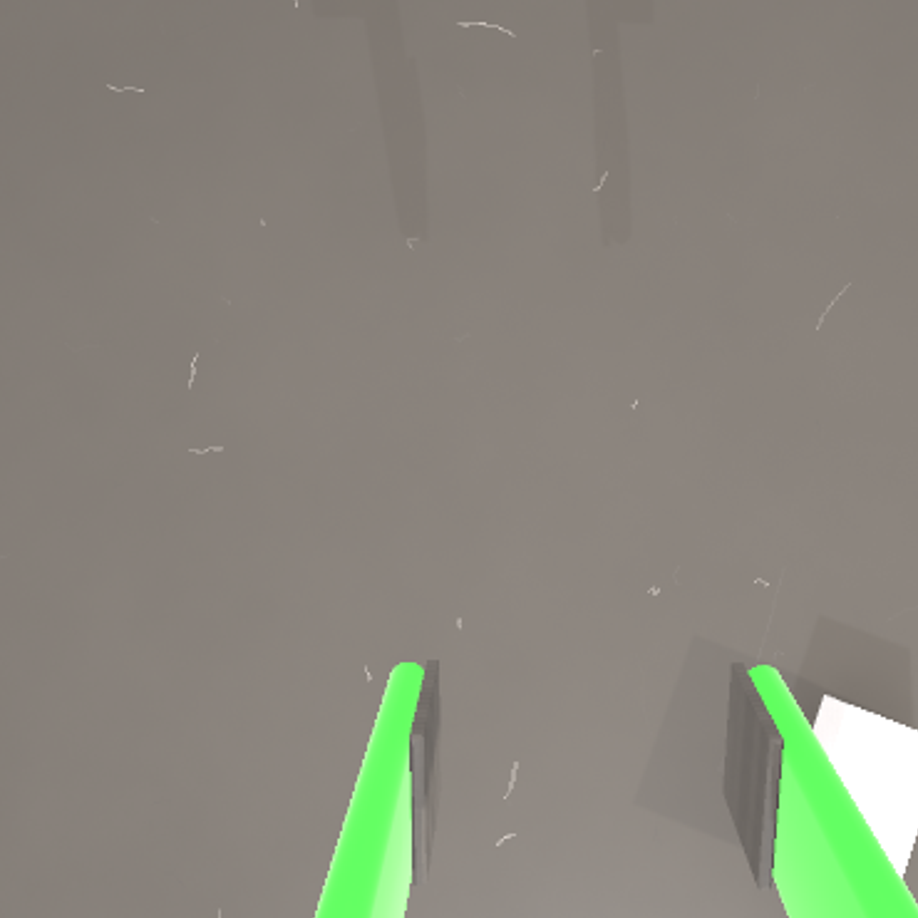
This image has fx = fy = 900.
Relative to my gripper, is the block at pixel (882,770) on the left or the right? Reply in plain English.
Compared with the jaws, the block at pixel (882,770) is off to the right.
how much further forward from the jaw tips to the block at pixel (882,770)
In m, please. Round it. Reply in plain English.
The gripper's remaining advance to be level with the block at pixel (882,770) is 0.08 meters.
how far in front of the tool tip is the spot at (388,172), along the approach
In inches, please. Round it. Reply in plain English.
The forward offset of the spot at (388,172) from the gripper's fingertips along the approach axis is 6 inches.
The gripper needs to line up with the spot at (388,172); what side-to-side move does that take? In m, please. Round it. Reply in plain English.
The left/right displacement of the spot at (388,172) relative to the tool tip is 0.05 meters left.
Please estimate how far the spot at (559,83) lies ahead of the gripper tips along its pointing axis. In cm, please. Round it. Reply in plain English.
The gripper's remaining advance to be level with the spot at (559,83) is 17 centimeters.
